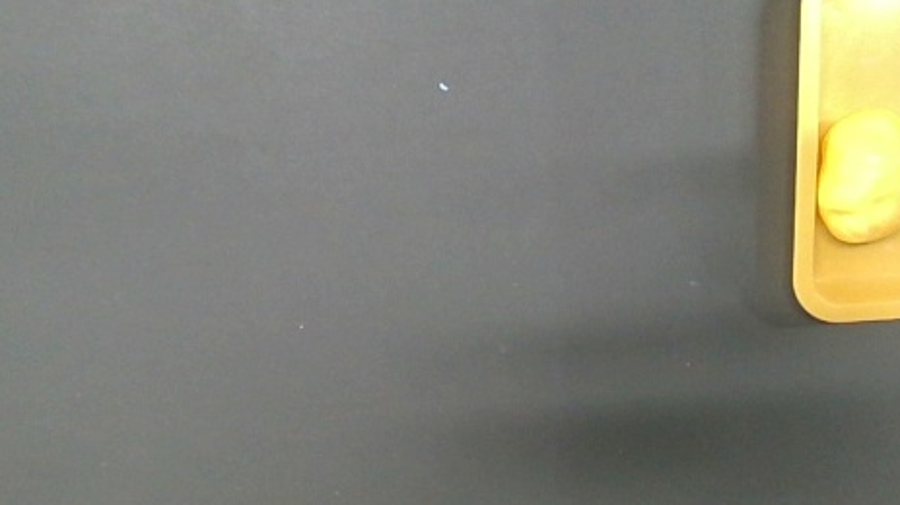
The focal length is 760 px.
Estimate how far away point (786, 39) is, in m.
0.54
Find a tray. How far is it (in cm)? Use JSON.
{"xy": [899, 290], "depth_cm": 57.1}
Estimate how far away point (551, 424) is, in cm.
61.1
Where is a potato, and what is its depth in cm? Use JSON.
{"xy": [869, 175], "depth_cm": 51.4}
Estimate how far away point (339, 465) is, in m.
0.62
